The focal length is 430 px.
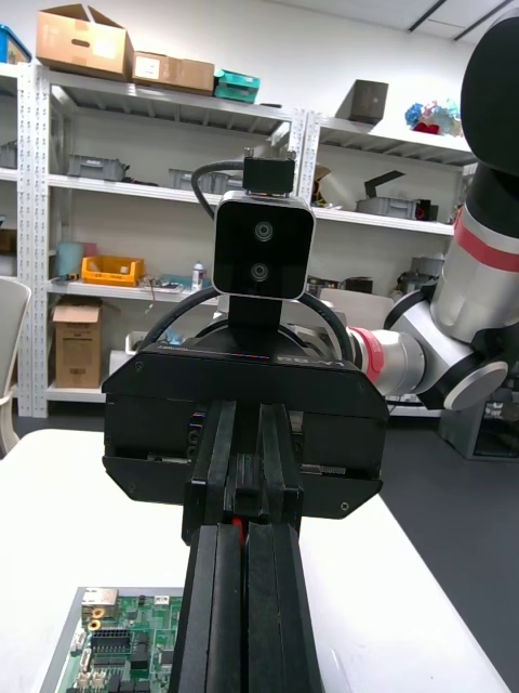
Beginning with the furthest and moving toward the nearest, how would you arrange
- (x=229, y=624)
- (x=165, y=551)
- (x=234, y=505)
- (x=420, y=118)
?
(x=420, y=118), (x=165, y=551), (x=234, y=505), (x=229, y=624)

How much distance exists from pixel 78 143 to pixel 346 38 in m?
1.915

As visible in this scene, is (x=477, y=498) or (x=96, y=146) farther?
(x=96, y=146)

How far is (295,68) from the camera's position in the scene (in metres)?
2.797

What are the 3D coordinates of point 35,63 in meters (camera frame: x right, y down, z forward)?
(-1.173, -1.498, 2.229)

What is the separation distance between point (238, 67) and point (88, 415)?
2.492 m

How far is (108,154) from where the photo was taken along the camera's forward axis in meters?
2.789

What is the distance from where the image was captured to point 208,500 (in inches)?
4.32

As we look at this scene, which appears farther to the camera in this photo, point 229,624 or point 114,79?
point 114,79

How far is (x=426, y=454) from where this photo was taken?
269.3 centimetres

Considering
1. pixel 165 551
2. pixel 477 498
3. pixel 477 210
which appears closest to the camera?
pixel 477 210

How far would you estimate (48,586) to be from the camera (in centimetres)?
53.2

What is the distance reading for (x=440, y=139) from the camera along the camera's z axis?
262.1cm

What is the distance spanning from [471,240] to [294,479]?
0.337 m

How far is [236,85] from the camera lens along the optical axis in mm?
2262

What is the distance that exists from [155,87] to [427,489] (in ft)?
8.655

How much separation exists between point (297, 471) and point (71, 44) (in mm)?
2662

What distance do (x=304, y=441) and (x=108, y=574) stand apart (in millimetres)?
524

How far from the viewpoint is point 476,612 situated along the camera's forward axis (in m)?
1.463

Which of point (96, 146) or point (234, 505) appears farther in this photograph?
point (96, 146)

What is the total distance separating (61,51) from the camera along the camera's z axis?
6.850ft

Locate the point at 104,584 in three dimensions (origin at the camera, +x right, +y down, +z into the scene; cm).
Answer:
(-19.7, 31.2, 54.7)

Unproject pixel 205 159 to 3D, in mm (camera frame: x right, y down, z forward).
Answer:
(-340, -1261, 2876)
